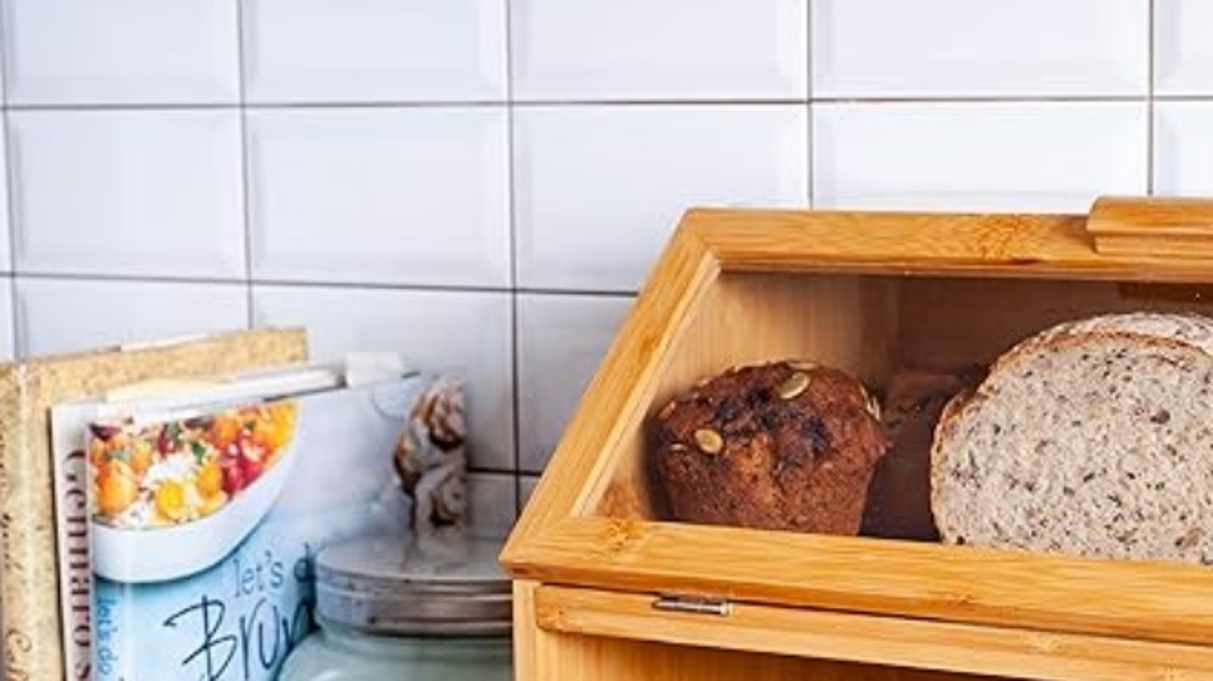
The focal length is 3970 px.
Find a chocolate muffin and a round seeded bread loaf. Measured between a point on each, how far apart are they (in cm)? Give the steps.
Chocolate muffin: at (770, 449), depth: about 144.0 cm
Round seeded bread loaf: at (1153, 451), depth: about 139.4 cm
Gap in the image plane: about 13.4 cm
Depth gap = 144.0 - 139.4 = 4.6 cm
Total distance = sqrt(gap in the image plane^2 + depth gap^2) = sqrt(13.4^2 + 4.6^2) = 14.2 cm
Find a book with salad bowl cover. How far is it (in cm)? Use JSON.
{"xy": [227, 567], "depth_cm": 166.5}
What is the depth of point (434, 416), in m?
1.73
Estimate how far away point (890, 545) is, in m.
1.39
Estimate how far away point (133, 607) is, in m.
1.63
